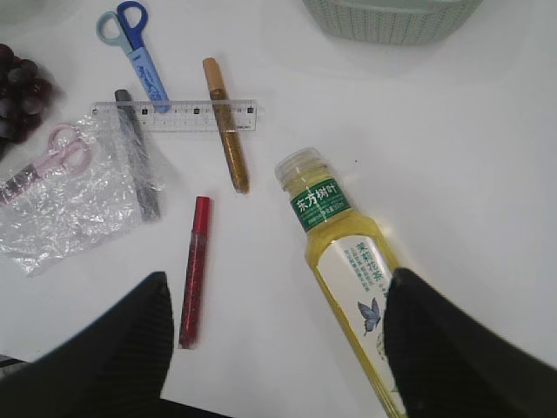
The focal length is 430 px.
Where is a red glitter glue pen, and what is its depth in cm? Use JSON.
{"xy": [197, 244], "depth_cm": 37.2}
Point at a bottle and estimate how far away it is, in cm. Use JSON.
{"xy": [351, 260], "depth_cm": 29.8}
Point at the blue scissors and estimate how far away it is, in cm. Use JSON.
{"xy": [130, 41], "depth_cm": 42.2}
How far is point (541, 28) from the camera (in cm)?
35.2
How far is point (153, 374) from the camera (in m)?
0.10
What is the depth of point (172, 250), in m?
0.39
